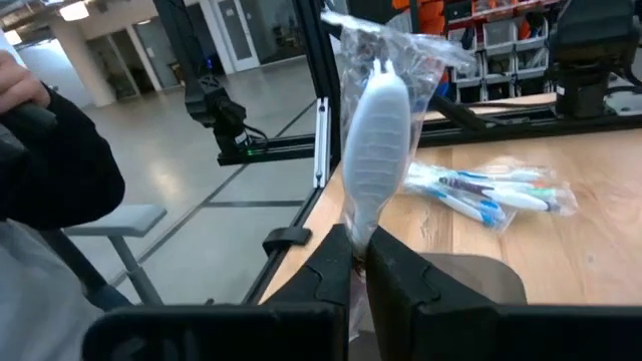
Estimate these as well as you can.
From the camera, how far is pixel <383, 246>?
8.6 cm.

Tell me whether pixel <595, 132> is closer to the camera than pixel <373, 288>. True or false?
False.

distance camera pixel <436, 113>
57.1 cm.

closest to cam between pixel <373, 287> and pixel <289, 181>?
Pixel <373, 287>.

